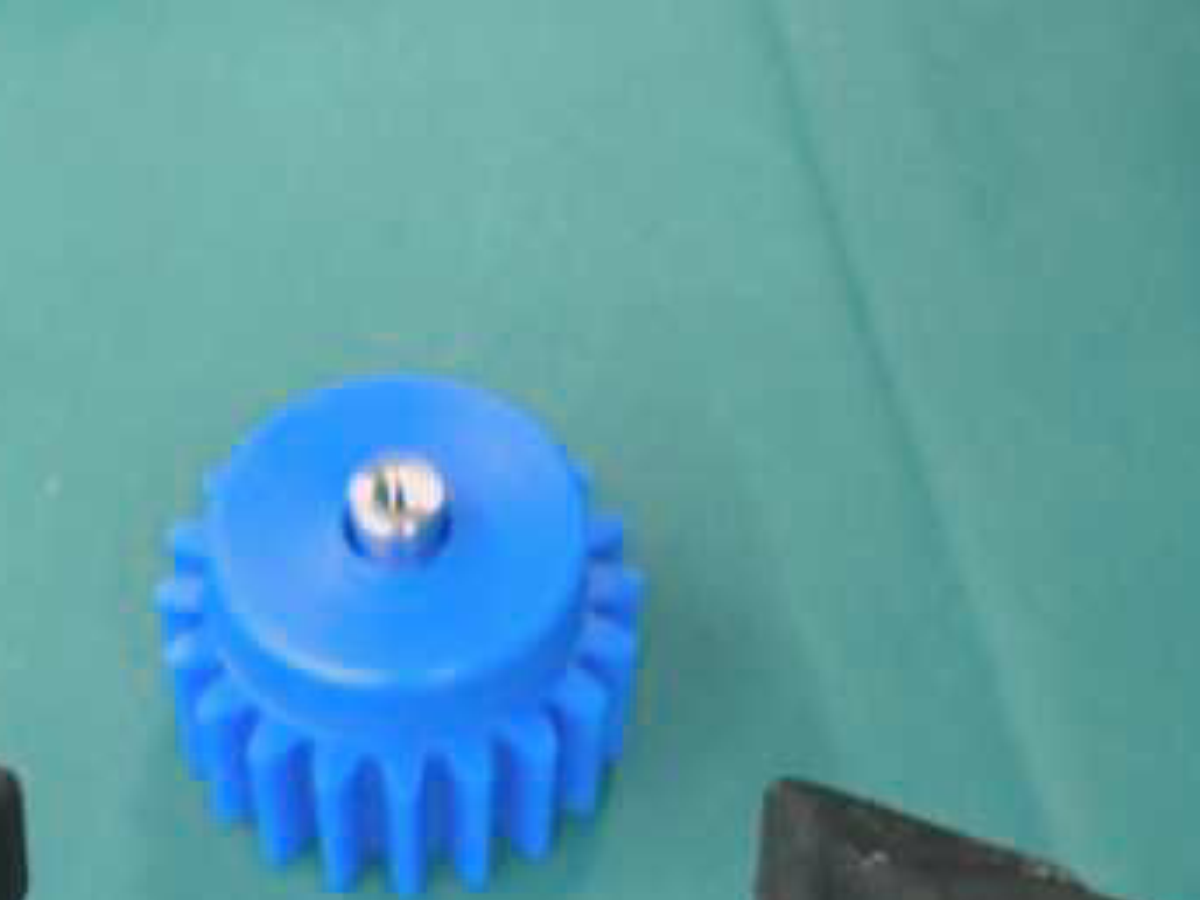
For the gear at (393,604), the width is 6.2 cm.
